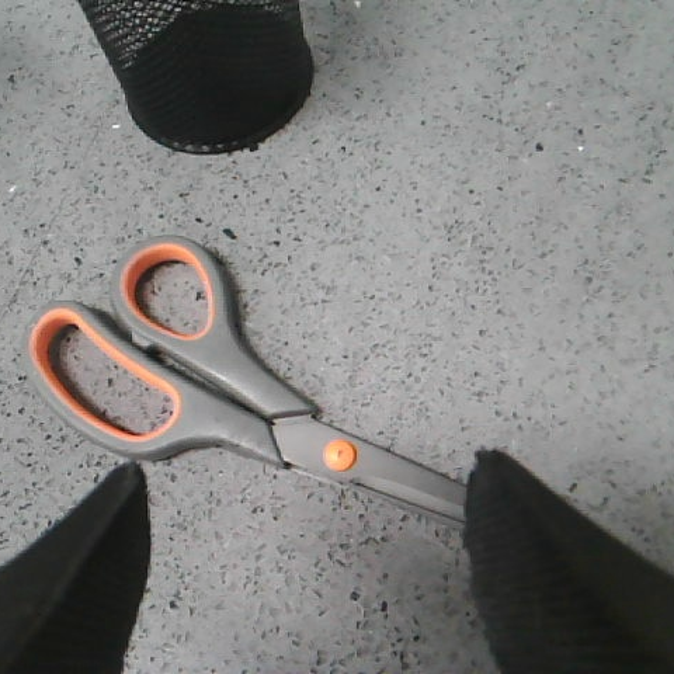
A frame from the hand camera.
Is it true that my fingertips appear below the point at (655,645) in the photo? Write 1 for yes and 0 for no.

0

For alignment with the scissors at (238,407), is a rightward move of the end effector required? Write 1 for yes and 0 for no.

0

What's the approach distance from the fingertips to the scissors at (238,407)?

11 centimeters

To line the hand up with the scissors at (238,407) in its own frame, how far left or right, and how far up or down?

2 centimeters to the left / 4 centimeters down

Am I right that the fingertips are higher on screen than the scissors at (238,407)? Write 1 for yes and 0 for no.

0

